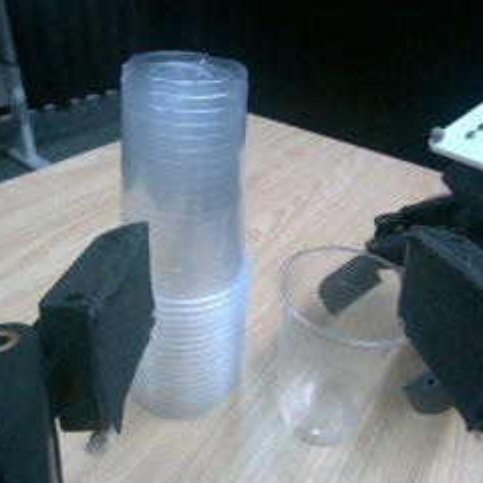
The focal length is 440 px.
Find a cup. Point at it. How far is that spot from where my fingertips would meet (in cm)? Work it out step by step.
Where the fingertips would meet: pixel (274, 271), depth ~ 11.4 cm
Cup: pixel (331, 387), depth ~ 20.8 cm
Ahead = object depth - fingertip depth = 20.8 - 11.4 = 9.4 cm
Right of the fingertips ~ 3.5 cm
Down from the fingertips ~ 6.2 cm
Distance = sqrt(ahead**2 + right**2 + down**2) = sqrt(9.4**2 + 3.5**2 + 6.2**2) = 11.8 cm
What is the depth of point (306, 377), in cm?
21.1
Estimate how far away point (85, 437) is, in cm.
23.5
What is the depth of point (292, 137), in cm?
63.2
